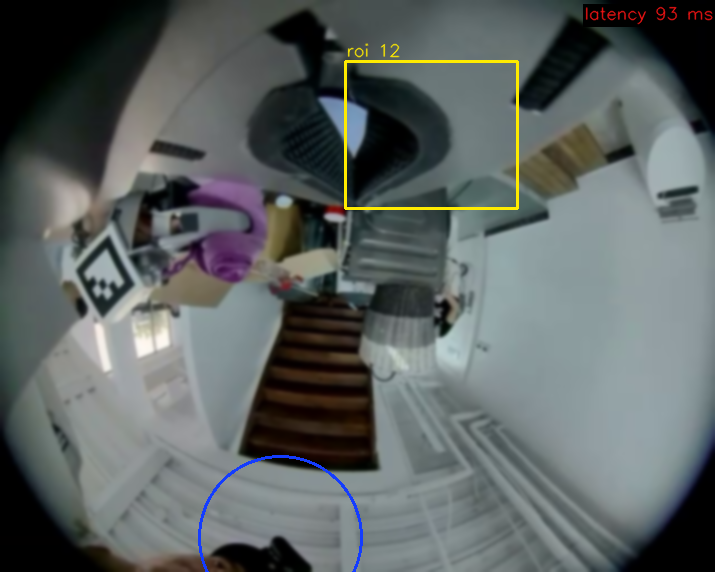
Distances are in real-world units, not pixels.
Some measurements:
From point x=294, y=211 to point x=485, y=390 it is 255 cm.
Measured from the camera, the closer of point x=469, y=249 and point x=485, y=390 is point x=485, y=390.
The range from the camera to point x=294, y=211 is 80 cm.
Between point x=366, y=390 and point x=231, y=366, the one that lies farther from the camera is point x=366, y=390.
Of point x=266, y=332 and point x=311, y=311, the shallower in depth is point x=266, y=332.
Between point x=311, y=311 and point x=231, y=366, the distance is 149 cm.
